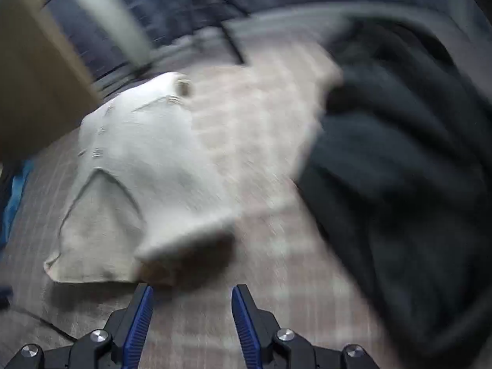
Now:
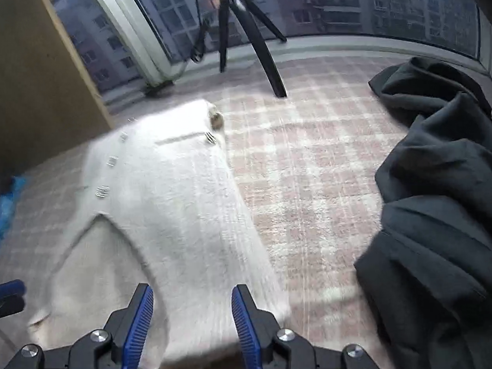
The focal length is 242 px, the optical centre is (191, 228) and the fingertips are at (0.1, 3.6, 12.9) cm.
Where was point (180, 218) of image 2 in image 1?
[156, 162]
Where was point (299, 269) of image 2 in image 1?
[247, 187]
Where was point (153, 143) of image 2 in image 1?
[133, 110]
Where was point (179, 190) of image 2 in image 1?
[154, 142]
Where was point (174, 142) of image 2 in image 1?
[148, 107]
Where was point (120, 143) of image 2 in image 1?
[108, 113]
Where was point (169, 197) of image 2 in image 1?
[147, 148]
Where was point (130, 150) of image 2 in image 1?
[116, 117]
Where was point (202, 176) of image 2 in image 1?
[170, 129]
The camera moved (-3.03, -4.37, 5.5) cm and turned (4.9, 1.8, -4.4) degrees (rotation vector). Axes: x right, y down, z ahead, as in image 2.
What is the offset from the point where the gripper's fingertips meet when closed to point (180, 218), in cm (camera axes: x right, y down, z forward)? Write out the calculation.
Same point in image 1: (156, 162)
Lens distortion: too large to triangulate
Estimated depth ~ 16.6 cm
Right of the camera = (x - centre x) * depth / focal length = (180 - 191) * 16.6 / 242 = -0.8 cm
Down from the camera = (y - centre y) * depth / focal length = (218 - 228) * 16.6 / 242 = -0.7 cm
From the fingertips = (right, down, depth) - fingertips = (-0.8, -0.7, 16.6) - (0.1, 3.6, 12.9) = (-0.9, -4.3, 3.7) cm
Between the fingers? no
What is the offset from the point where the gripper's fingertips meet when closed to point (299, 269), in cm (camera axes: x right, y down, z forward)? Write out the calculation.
Same point in image 1: (247, 187)
Lens distortion: too large to triangulate
Estimated depth ~ 15.5 cm
Right of the camera ~ 7.5 cm
Down from the camera ~ 2.9 cm
From the fingertips = (right, down, depth) - fingertips = (7.5, 2.9, 15.5) - (0.1, 3.6, 12.9) = (7.4, -0.7, 2.6) cm
Between the fingers? no
